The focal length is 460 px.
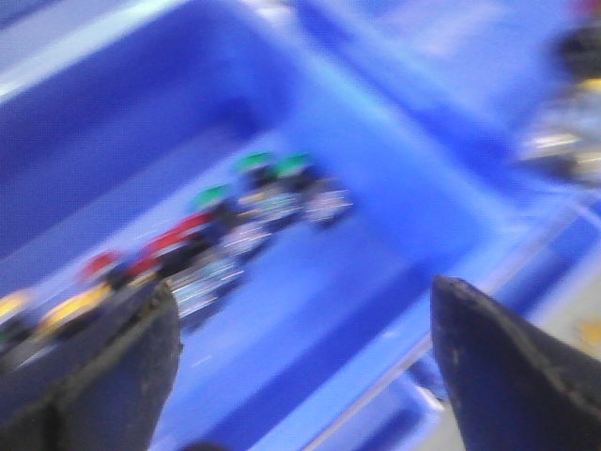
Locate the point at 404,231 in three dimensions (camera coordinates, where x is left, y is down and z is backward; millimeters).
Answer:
(-88, 23, -396)

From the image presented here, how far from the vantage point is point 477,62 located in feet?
1.806

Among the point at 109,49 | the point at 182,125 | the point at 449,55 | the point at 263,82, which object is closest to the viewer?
the point at 109,49

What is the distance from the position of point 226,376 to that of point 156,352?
330 millimetres

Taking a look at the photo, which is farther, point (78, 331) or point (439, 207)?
point (78, 331)

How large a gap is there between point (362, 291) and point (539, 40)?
0.386m

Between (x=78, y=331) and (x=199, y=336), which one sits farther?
(x=199, y=336)

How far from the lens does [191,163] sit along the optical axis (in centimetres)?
49.9

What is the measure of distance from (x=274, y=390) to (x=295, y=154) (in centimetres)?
21.7

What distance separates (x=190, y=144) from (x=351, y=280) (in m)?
0.232

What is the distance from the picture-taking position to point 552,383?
2.77 inches

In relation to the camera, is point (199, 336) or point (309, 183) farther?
point (309, 183)

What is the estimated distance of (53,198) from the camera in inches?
17.44

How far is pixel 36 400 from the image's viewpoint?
61 mm

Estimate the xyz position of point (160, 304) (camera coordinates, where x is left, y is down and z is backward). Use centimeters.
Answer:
(3.0, 2.1, -9.8)

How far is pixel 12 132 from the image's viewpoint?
366mm

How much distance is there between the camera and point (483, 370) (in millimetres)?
88

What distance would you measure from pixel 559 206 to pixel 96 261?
0.355m

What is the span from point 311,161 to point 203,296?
0.173 metres

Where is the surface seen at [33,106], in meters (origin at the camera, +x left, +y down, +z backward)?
(0.209, -0.076, -0.362)

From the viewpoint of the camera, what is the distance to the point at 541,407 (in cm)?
7.2

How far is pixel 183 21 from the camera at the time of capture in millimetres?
397

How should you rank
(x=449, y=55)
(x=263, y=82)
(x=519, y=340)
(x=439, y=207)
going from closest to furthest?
(x=519, y=340)
(x=439, y=207)
(x=263, y=82)
(x=449, y=55)
